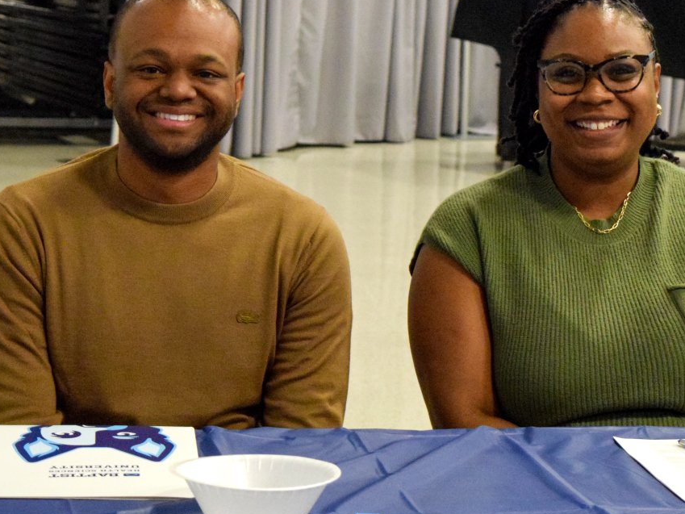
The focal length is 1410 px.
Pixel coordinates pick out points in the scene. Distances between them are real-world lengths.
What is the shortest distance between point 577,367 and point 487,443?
37cm

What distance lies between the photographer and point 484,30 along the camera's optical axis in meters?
6.66

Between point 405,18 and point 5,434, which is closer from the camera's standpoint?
point 5,434

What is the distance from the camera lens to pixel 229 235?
1874mm

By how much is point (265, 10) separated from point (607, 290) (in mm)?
5406

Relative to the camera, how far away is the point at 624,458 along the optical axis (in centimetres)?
147

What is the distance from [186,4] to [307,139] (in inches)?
229

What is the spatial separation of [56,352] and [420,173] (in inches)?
202

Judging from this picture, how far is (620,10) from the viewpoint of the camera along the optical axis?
1.91 m

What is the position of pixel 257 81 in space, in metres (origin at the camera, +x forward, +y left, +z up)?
(7.01, 0.42, 0.87)

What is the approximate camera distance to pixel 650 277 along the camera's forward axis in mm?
1837

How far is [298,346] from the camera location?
190 centimetres

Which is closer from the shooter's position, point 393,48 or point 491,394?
point 491,394

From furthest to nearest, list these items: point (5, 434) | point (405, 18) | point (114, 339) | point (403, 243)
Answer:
point (405, 18), point (403, 243), point (114, 339), point (5, 434)

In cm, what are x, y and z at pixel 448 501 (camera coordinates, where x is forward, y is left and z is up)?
(133, -10, -23)

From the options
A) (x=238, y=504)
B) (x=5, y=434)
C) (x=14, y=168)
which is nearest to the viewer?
(x=238, y=504)

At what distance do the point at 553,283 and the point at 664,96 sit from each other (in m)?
6.77

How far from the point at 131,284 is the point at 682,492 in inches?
31.0

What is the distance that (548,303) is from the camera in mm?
1844

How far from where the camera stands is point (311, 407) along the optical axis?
6.19 feet

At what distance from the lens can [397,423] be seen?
3.30m

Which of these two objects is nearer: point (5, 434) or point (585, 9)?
point (5, 434)

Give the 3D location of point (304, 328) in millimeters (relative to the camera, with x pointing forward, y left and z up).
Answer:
(1903, 51, -96)
